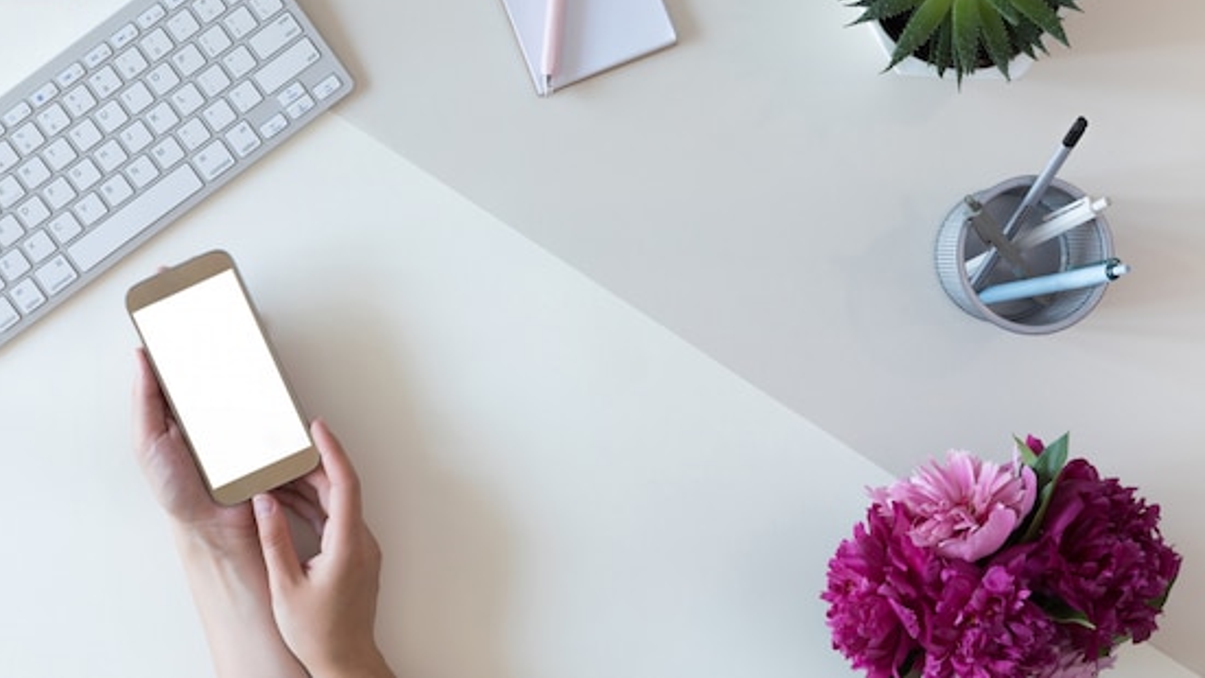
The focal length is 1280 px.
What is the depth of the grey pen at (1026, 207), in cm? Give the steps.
Edges: (1086, 117), (974, 281)
Actual size parallel to the image plane ≈ 13.4 cm
Size in the image = sqrt((1086 - 974)^2 + (281 - 117)^2) = 199 px
Depth = focal length * actual size / size in the image = 1280 * 13.4 / 199 = 86.2 cm
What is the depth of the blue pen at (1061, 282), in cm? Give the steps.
Edges: (980, 300), (1127, 267)
Actual size parallel to the image plane ≈ 10.1 cm
Size in the image = sqrt((1127 - 980)^2 + (300 - 267)^2) = 151 px
Depth = focal length * actual size / size in the image = 1280 * 10.1 / 151 = 85.6 cm
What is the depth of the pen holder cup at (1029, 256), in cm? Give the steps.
Edges: (933, 263), (1124, 265)
Actual size parallel to the image plane ≈ 13.5 cm
Size in the image = sqrt((1124 - 933)^2 + (265 - 263)^2) = 191 px
Depth = focal length * actual size / size in the image = 1280 * 13.5 / 191 = 90.5 cm
